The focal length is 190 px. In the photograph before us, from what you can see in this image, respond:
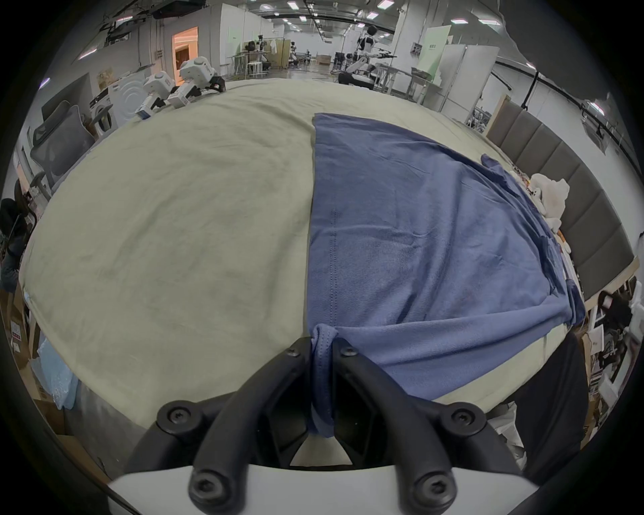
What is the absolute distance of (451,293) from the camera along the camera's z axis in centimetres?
14.1

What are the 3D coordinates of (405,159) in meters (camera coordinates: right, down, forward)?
(0.129, -0.154, 0.253)

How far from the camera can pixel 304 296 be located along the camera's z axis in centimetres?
12.7

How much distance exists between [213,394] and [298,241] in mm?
125

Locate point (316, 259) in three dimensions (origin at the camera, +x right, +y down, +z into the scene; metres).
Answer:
(-0.005, 0.001, 0.141)

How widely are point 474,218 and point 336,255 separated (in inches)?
8.46

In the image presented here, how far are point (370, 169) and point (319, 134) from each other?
0.340 ft

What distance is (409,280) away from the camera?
0.458 ft

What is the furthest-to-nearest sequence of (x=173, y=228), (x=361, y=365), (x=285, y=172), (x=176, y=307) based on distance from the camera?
(x=285, y=172), (x=173, y=228), (x=176, y=307), (x=361, y=365)

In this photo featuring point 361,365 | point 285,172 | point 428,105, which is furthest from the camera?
point 428,105

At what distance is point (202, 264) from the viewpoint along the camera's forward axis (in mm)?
124

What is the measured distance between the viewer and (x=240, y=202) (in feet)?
0.52

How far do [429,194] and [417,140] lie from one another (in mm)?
181

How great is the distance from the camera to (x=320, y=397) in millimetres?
81

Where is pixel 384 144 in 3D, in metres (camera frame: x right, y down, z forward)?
(0.104, -0.190, 0.271)

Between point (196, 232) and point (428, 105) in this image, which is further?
point (428, 105)

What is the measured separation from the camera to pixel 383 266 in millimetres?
143

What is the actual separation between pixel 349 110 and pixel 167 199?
42.2cm

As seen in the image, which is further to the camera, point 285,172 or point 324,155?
point 324,155

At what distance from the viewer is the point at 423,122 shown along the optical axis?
45.6cm

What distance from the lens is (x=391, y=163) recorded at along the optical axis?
0.23 metres

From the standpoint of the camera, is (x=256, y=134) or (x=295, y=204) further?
(x=256, y=134)

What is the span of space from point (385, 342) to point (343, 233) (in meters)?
0.09
